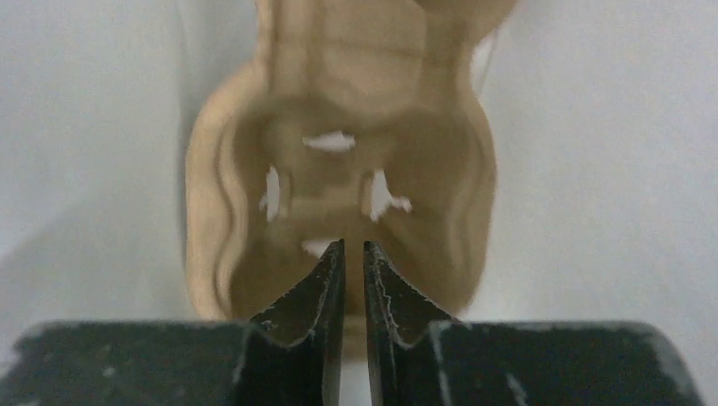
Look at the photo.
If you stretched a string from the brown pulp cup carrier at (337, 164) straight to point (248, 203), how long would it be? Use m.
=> 0.041 m
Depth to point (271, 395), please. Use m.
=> 0.033 m
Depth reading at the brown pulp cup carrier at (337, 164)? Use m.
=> 0.175 m
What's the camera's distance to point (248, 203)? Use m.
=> 0.174 m
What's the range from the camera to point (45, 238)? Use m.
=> 0.172 m
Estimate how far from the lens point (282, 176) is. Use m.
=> 0.176 m
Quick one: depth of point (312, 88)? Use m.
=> 0.163 m
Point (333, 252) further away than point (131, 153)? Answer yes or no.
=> No
